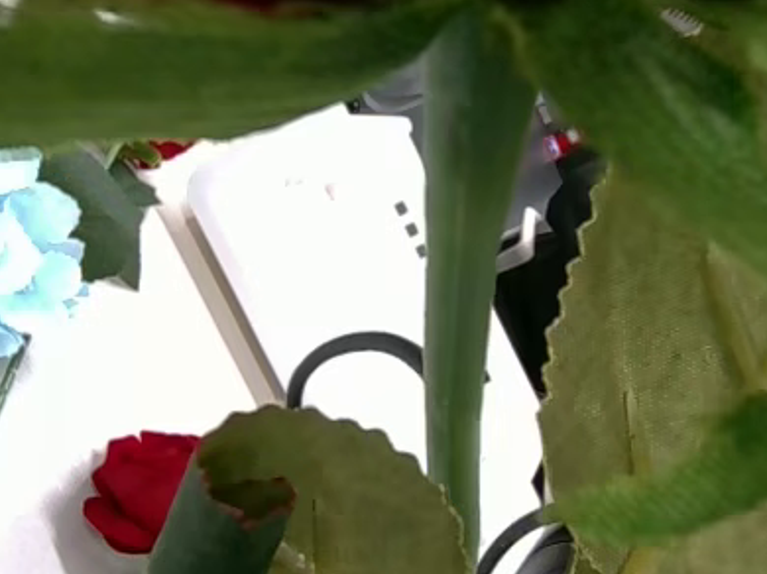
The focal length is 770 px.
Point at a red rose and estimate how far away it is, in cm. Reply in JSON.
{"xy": [136, 490], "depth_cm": 42.6}
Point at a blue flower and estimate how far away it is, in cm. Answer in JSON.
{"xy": [8, 254], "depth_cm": 35.6}
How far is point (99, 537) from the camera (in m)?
0.437
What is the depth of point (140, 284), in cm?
54.8
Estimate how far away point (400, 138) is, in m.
0.793
